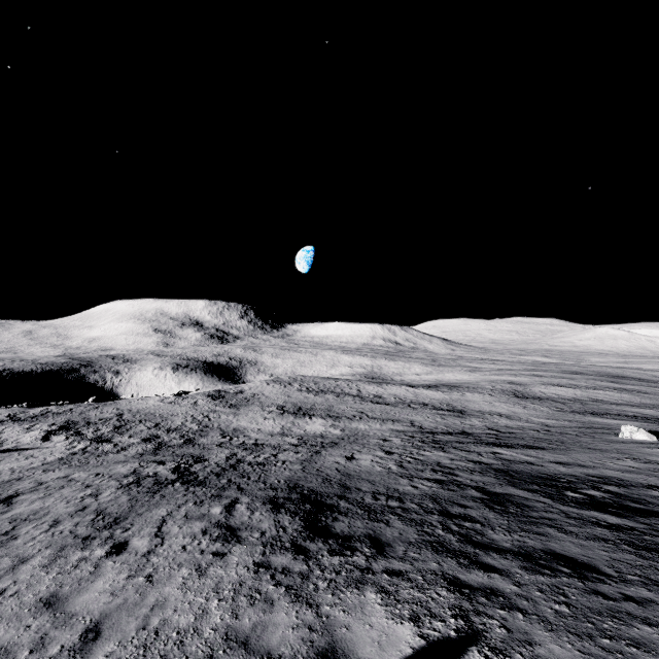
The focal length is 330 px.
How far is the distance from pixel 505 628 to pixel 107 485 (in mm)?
15726

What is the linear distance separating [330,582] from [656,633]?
5.15 meters

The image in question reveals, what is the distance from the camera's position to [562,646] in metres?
4.61

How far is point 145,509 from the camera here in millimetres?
11242

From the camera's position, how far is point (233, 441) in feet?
88.8

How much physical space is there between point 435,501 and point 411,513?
1.49 m

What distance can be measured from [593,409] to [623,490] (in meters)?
44.4

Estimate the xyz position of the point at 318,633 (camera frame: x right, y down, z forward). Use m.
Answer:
(-0.17, 4.82, 5.22)

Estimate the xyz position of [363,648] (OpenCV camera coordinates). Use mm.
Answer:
(507, 4681, 4840)

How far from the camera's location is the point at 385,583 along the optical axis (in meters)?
6.44

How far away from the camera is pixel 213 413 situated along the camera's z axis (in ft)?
132

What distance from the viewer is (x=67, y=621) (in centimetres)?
573

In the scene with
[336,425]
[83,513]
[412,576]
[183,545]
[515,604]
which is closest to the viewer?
[515,604]

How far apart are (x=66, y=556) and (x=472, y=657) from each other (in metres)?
9.20

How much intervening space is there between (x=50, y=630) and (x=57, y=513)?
7375mm

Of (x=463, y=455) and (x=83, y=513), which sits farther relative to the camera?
(x=463, y=455)

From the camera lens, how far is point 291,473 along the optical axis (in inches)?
611

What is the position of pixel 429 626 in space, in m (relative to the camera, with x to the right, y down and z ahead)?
(1.57, 4.66, 5.16)

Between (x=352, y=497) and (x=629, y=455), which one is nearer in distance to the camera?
(x=352, y=497)

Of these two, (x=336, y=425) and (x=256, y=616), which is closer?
(x=256, y=616)

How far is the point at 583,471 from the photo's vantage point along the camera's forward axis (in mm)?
15281

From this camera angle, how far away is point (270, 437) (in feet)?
94.3

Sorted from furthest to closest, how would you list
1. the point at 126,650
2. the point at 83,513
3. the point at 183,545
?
the point at 83,513 > the point at 183,545 > the point at 126,650
